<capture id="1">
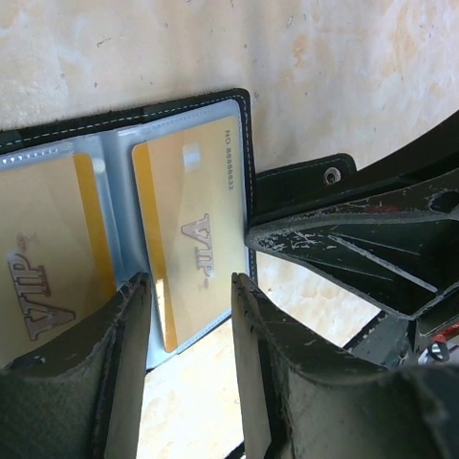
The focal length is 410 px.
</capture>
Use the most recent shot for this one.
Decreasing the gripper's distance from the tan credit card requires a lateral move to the left.
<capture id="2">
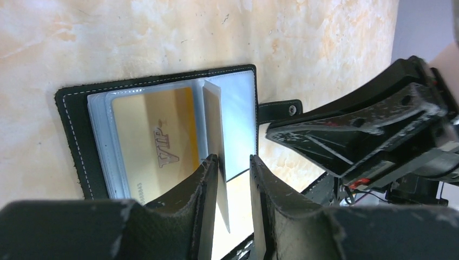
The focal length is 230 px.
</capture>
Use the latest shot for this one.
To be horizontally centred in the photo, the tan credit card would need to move right.
